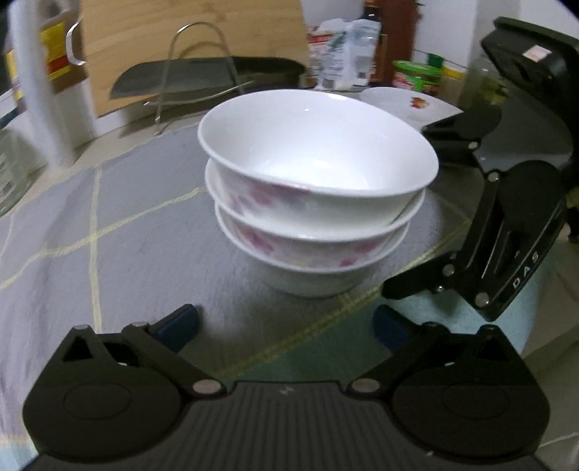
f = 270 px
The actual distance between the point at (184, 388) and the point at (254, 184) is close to 62 mm.
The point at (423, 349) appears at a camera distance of 77 mm.
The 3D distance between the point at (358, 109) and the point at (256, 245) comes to 105 mm.
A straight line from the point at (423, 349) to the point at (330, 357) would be 63 mm long.
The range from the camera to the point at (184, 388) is 55 mm.
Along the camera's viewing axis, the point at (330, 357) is 130 mm out.
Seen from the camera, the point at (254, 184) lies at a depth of 83 mm.
